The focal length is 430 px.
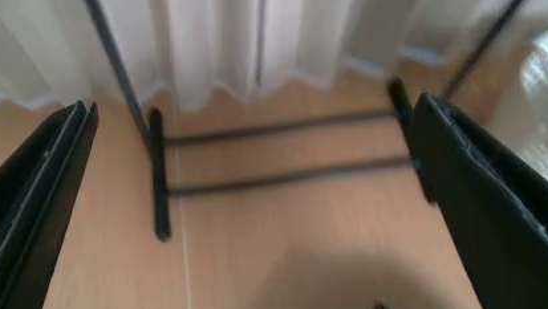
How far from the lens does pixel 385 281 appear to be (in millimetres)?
1167

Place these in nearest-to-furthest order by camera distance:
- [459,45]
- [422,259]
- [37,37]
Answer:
1. [37,37]
2. [422,259]
3. [459,45]

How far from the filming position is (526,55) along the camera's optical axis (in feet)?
4.948

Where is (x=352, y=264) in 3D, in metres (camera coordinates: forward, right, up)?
(1.183, 0.199, -0.287)

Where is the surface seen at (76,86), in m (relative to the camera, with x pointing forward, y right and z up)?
(1.234, -0.596, 0.204)

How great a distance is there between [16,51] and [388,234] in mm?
1115

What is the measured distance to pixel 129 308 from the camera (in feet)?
3.569

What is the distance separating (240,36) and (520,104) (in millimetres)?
695

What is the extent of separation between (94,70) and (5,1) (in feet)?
1.127

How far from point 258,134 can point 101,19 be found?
0.725 m

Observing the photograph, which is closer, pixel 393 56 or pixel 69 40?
pixel 69 40

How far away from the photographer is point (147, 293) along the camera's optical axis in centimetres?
110.8

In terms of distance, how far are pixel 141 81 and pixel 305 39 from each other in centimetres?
49.7

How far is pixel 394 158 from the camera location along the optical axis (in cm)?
131.6

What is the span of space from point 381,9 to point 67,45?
0.854 m

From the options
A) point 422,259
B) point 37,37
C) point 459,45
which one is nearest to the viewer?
point 37,37

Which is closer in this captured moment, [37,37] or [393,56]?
[37,37]

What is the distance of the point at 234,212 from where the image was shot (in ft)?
4.004

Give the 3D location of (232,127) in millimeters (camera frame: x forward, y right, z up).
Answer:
(1332, -130, 83)

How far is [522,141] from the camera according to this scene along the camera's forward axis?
114.2 centimetres

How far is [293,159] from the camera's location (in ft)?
4.253

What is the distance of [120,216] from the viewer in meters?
1.190

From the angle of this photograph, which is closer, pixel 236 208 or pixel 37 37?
pixel 37 37
